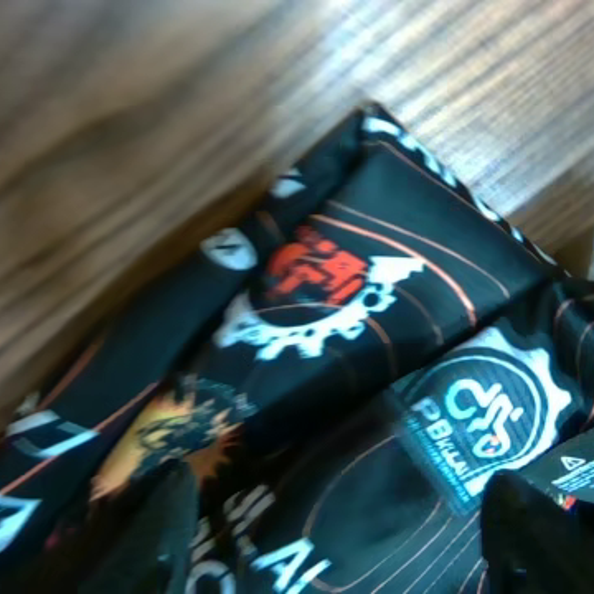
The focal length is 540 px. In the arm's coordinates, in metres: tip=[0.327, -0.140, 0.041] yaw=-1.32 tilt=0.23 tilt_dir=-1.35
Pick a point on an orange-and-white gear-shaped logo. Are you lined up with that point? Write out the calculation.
Orange-and-white gear-shaped logo: pixel (344, 282)
Spot straight below the gripper: (303, 370)
Gap right in the image ≈ 0.009 m
Gap up in the image ≈ 0.023 m
Image right, in the arm's axes = (cos(yaw), sin(yaw)) = (cos(-1.32), sin(-1.32)) = (0.248, -0.969)
Image up, in the arm's axes = (-sin(yaw), cos(yaw)) = (0.969, 0.248)
Move = gap right * image right + gap up * image up = 0.009 * (0.248, -0.969) + 0.023 * (0.969, 0.248) = (0.025, -0.003) m
Target = tip + move = (0.327, -0.140) + (0.025, -0.003) = (0.352, -0.143) m
Distance to move = sqrt(0.025^2 + (-0.003)^2) = 0.025 m
Lined up (within 0.02 m)? 0.025 >= 0.02, so no
